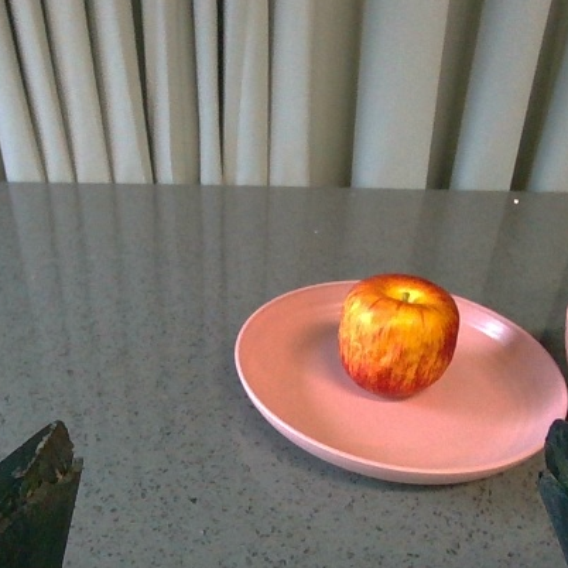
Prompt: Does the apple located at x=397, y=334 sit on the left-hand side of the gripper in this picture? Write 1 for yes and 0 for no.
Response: 0

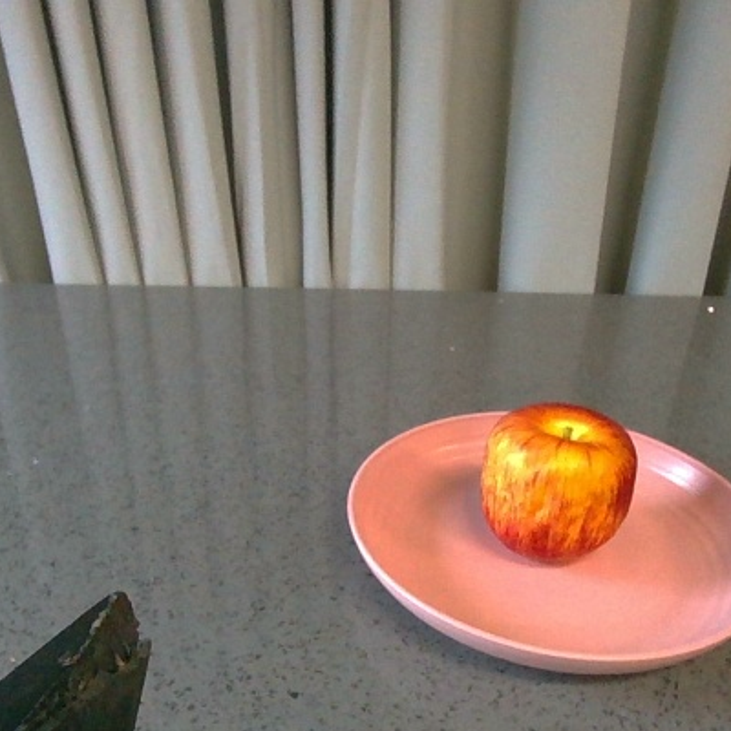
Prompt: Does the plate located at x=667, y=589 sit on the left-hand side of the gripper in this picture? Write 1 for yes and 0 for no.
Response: 0

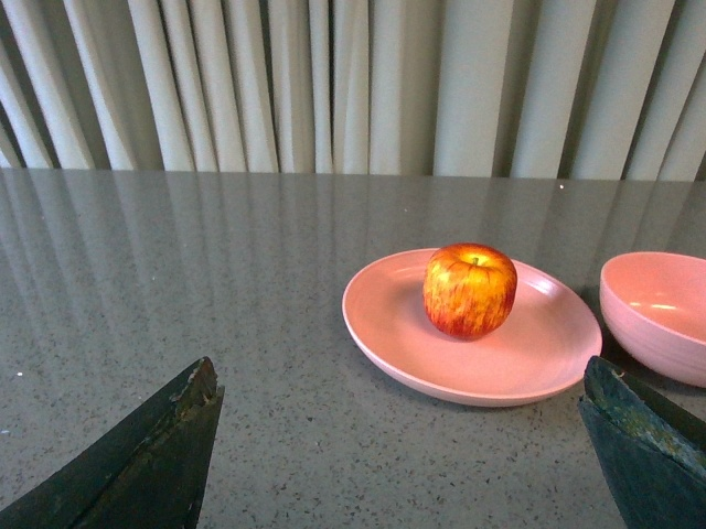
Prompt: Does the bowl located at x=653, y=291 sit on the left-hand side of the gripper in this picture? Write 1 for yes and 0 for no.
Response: 0

